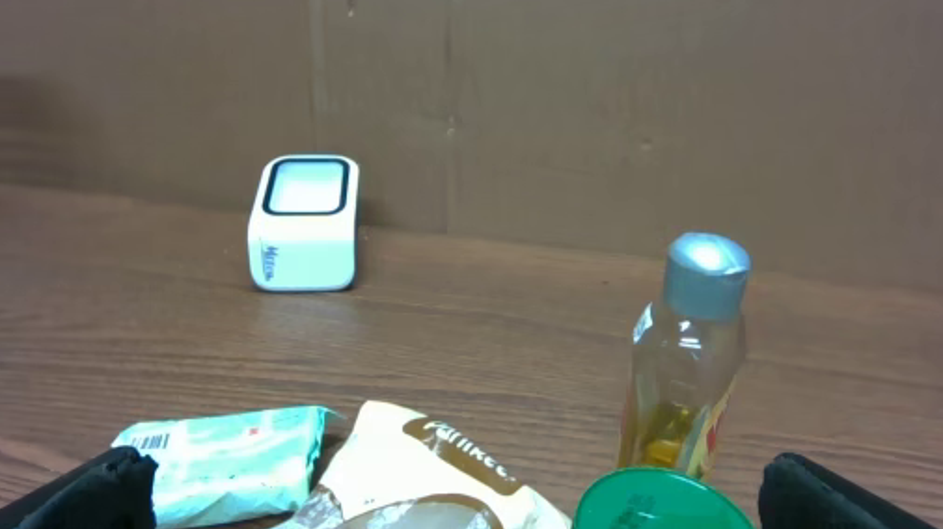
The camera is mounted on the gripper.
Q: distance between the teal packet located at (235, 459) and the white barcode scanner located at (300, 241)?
0.228 m

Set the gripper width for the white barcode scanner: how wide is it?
0.089 m

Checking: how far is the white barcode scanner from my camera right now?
0.505 m

